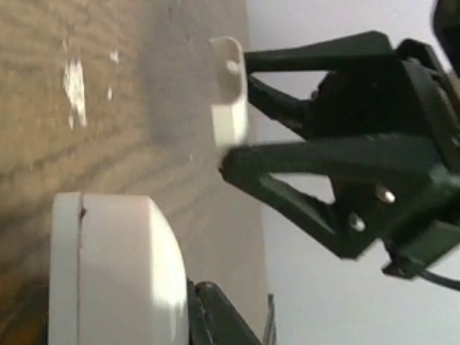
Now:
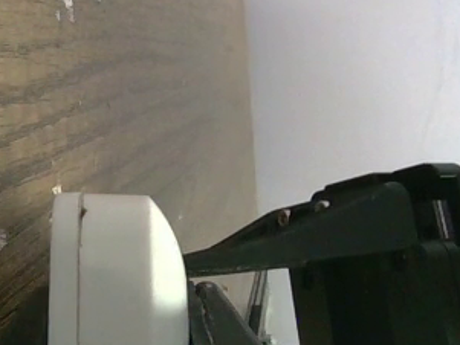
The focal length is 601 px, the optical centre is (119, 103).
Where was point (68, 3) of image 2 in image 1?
[80, 108]
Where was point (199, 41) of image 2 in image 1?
[206, 112]
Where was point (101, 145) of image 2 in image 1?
hidden
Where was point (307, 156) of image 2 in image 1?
hidden
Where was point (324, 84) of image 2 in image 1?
hidden
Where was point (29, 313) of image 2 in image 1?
on the gripper
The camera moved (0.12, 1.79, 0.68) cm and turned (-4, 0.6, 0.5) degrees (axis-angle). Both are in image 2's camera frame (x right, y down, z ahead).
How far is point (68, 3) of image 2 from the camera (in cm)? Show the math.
Match in image 1: (80, 108)
Lens distortion: small
Without the rotation = (80, 108) rotated by (4, -0.6, -0.5) degrees = (73, 66)
Disparity in y = 66 - 3 = 63 px
Pixels from centre = 66 - 103 = -37 px
Depth = (focal length * move down - pixels from centre * move ahead) / disparity = (601 * 1.79 - (-37) * 0.68) / 63 = (1075.79 - (-25.16)) / 63 = 1100.95 / 63 = 17.5 cm
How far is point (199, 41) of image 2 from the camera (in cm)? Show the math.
Match in image 1: (206, 112)
Lens distortion: small
Without the rotation = (206, 112) rotated by (4, -0.6, -0.5) degrees = (200, 69)
Disparity in y = 69 - 41 = 28 px
Pixels from centre = 69 - 103 = -34 px
Depth = (focal length * move down - pixels from centre * move ahead) / disparity = (601 * 1.79 - (-34) * 0.68) / 28 = (1075.79 - (-23.12)) / 28 = 1098.91 / 28 = 39.2 cm
